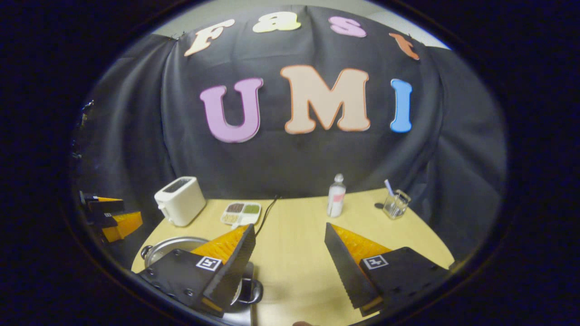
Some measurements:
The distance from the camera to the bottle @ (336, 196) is 19.2 inches.
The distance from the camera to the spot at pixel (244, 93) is 19.0 inches.
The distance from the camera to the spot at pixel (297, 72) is 17.7 inches.
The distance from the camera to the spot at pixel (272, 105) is 20.0 inches.
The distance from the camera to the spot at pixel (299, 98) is 19.6 inches.
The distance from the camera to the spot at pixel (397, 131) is 21.4 inches.
